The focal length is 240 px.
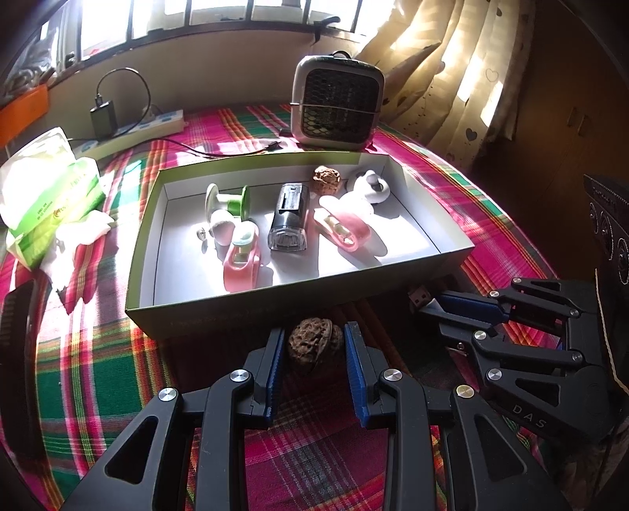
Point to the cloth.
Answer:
(98, 354)

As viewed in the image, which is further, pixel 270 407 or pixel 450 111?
pixel 450 111

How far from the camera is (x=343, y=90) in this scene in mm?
240

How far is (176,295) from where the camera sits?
0.459ft

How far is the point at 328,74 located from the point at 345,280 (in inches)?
10.12

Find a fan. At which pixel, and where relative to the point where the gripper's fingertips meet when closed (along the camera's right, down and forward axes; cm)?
[337,104], offset (2.9, -24.0, 12.4)

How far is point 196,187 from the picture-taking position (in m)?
0.199

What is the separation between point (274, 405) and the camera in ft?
0.240

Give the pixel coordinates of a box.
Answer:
[275,299]

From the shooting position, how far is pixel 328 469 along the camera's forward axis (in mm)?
93

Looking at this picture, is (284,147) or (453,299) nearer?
(453,299)

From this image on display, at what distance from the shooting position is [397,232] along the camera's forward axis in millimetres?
211

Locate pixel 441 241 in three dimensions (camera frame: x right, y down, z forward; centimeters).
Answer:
(11.6, -2.3, 20.0)

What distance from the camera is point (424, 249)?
202 millimetres

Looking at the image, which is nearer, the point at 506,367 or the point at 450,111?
the point at 506,367

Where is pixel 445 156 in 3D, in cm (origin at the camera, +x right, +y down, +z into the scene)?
(50.6, -42.9, 76.4)

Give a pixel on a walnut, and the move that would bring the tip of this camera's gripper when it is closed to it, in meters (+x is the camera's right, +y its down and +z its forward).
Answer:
[313, 346], offset (0.000, 0.000, -0.027)

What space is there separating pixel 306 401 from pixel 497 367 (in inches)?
3.89

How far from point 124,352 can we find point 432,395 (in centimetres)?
16.6

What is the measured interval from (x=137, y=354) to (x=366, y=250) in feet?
0.598

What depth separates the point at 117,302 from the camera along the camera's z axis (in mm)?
129
